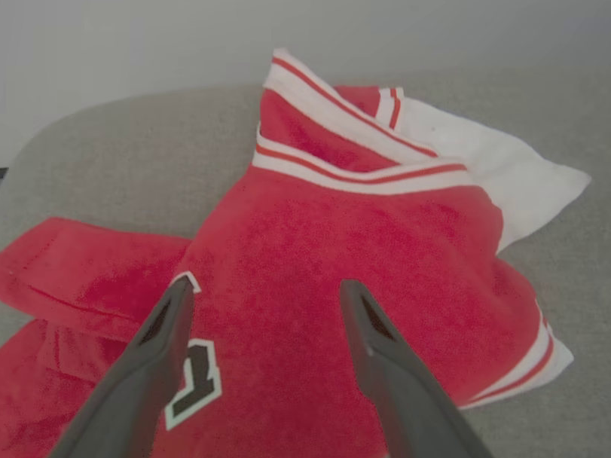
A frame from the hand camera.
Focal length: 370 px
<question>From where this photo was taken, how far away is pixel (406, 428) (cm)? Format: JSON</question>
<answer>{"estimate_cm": 6.7}</answer>
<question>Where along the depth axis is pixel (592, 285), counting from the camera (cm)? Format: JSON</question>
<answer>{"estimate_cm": 19.5}</answer>
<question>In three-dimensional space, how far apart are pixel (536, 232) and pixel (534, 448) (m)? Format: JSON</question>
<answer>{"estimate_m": 0.106}</answer>
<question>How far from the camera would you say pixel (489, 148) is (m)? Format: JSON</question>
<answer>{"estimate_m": 0.231}</answer>
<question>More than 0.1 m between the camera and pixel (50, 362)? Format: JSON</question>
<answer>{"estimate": true}</answer>
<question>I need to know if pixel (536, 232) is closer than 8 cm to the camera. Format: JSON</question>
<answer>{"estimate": false}</answer>
